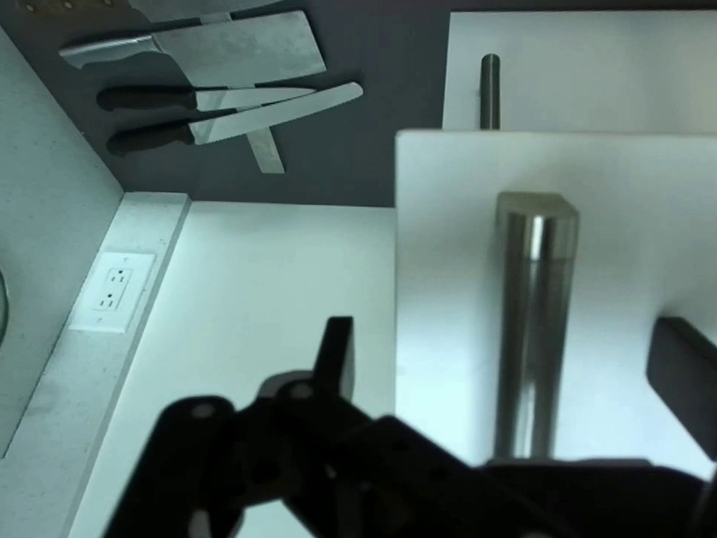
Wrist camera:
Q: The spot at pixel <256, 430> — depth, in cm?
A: Its depth is about 11 centimeters.
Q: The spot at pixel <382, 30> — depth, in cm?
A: Its depth is about 56 centimeters.
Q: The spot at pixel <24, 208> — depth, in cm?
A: Its depth is about 68 centimeters.
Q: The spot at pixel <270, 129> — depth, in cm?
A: Its depth is about 71 centimeters.
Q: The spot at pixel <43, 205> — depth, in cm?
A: Its depth is about 71 centimeters.
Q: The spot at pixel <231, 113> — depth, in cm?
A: Its depth is about 68 centimeters.
